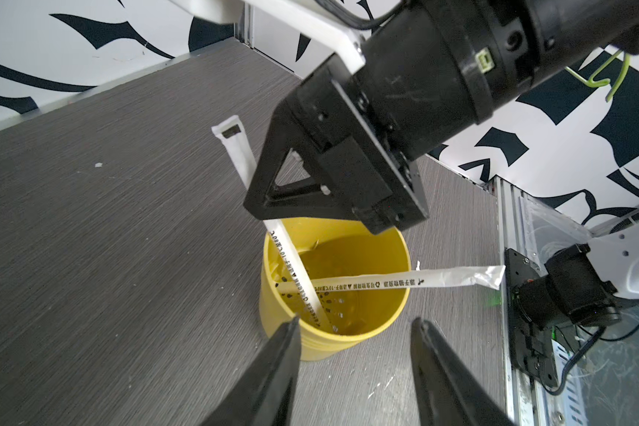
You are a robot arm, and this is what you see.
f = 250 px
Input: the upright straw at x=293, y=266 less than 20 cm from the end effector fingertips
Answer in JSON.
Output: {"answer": true}
